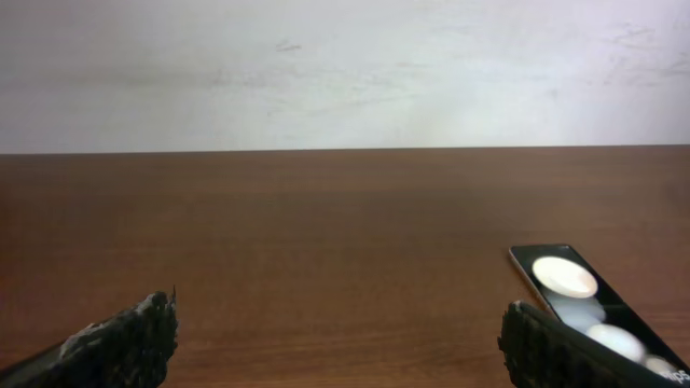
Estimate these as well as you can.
Input: Tell me how far the end effector's fingertips are from the phone at column 576, row 294. Report lengths in inches. Format: JSON
Output: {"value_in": 12.7}
